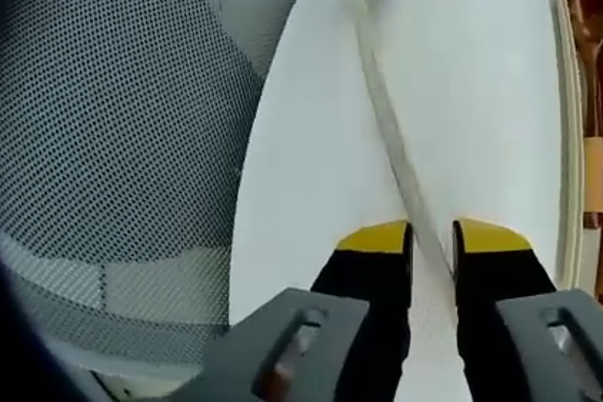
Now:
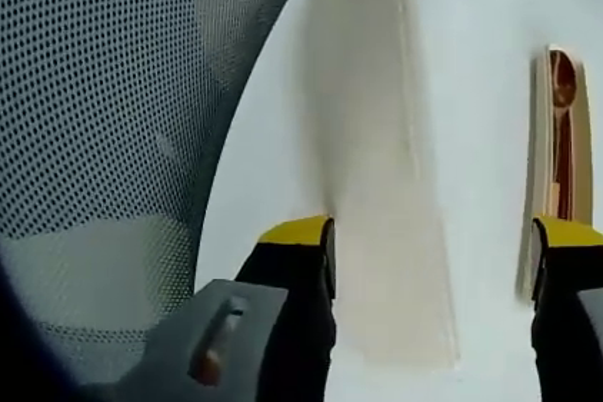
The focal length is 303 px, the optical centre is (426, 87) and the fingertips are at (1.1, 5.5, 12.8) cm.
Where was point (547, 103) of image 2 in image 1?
[569, 44]
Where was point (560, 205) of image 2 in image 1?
out of view
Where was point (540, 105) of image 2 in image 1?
[564, 48]
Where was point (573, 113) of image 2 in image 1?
out of view
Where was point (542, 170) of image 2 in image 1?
[573, 125]
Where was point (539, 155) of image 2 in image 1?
[569, 109]
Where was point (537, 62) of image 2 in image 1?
out of view
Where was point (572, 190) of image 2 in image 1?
out of view
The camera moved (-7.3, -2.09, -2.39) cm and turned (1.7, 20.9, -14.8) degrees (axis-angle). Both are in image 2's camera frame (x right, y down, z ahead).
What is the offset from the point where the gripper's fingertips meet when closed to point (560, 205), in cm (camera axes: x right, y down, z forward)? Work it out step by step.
In image 1: out of view, so can't triangulate
Estimated depth ≈ 21.1 cm
Right of the camera ≈ 10.7 cm
Down from the camera ≈ 9.3 cm
From the fingertips = (right, down, depth) − fingertips = (10.7, 9.3, 21.1) − (1.1, 5.5, 12.8) = (9.6, 3.8, 8.3) cm
Between the fingers? no
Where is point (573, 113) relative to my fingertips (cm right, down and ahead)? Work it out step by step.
In image 1: out of view, so can't triangulate
Estimated depth ≈ 25.8 cm
Right of the camera ≈ 13.7 cm
Down from the camera ≈ 2.4 cm
From the fingertips = (right, down, depth) − fingertips = (13.7, 2.4, 25.8) − (1.1, 5.5, 12.8) = (12.6, -3.1, 13.0) cm
Between the fingers? no
